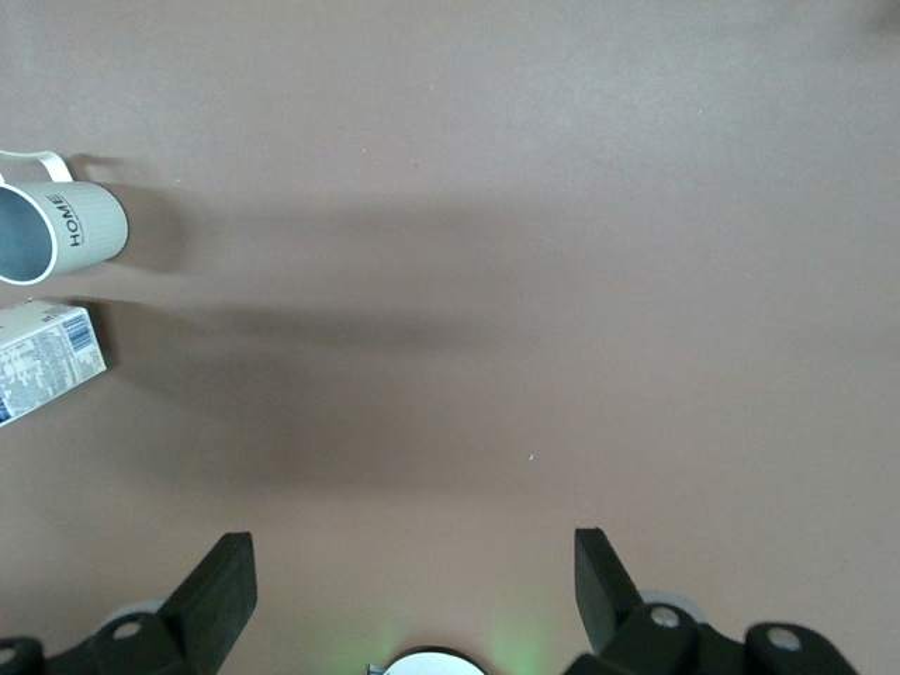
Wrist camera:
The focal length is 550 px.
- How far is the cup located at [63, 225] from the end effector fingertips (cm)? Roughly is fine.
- Estimated at 45 cm.
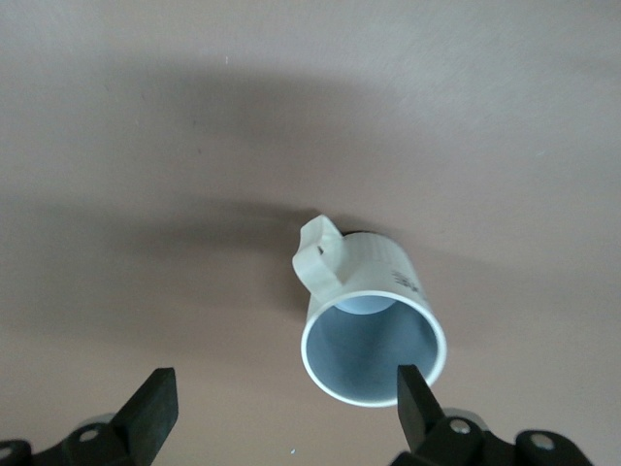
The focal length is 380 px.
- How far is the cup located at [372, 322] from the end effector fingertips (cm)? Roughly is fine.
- Estimated at 14 cm.
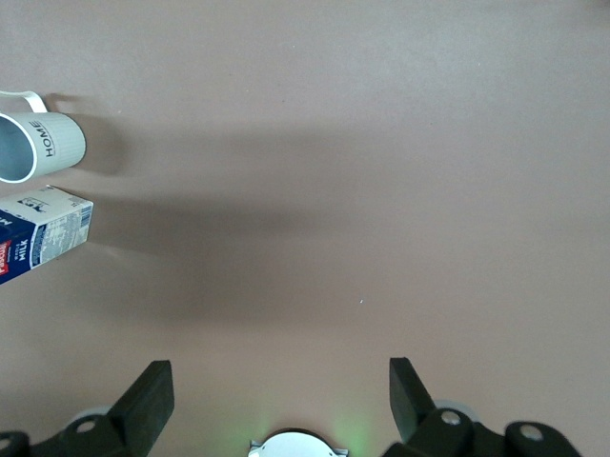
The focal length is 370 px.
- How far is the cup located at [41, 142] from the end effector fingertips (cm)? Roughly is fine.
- Estimated at 45 cm.
